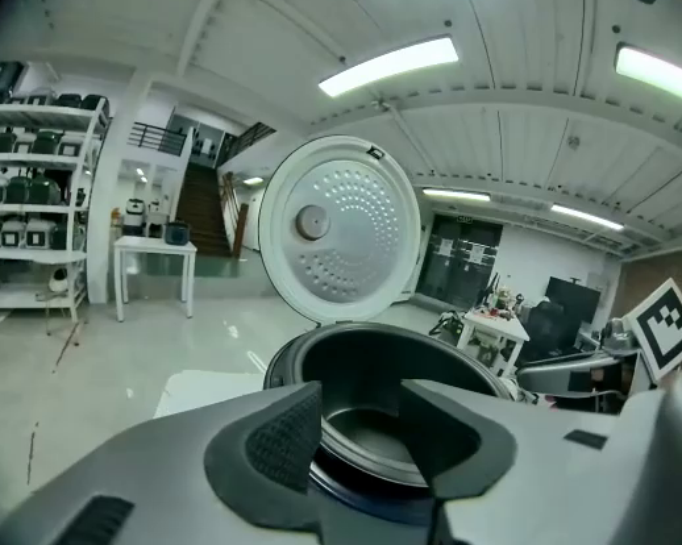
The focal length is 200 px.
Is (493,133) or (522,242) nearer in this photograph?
(493,133)

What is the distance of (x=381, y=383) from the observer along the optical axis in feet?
0.65

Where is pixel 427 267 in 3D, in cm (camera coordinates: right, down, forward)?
(225.8, -13.8, 492.0)

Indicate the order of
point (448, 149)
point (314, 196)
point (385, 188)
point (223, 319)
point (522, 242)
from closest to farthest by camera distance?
1. point (314, 196)
2. point (385, 188)
3. point (223, 319)
4. point (448, 149)
5. point (522, 242)

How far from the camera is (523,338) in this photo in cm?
120.2

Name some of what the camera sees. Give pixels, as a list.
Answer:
- pot (358, 370)

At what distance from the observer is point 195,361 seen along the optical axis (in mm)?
1305

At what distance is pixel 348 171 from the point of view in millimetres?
262

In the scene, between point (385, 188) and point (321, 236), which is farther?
point (385, 188)

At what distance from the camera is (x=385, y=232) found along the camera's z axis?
1.038ft

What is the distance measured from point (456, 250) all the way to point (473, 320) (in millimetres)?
3490

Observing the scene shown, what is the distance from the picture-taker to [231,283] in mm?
2862

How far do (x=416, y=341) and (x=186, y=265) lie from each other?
268.9cm

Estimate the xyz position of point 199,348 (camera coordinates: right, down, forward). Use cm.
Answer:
(-123.5, 63.2, 147.4)

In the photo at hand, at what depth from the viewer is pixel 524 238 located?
3.40 metres

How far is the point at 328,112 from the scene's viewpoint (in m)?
2.40

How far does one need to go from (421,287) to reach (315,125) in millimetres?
4376

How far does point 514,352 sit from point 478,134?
2.52m
